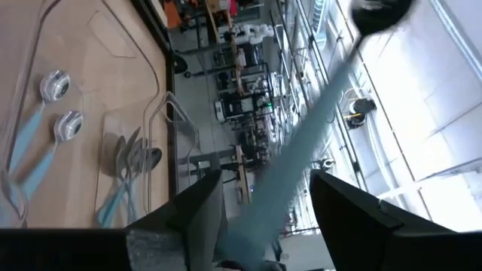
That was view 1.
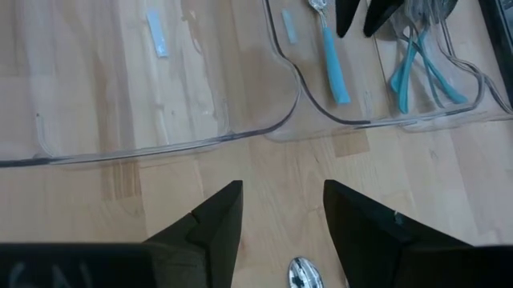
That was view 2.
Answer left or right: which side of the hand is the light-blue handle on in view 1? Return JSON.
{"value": "left"}

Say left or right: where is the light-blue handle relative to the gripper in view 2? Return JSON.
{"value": "right"}

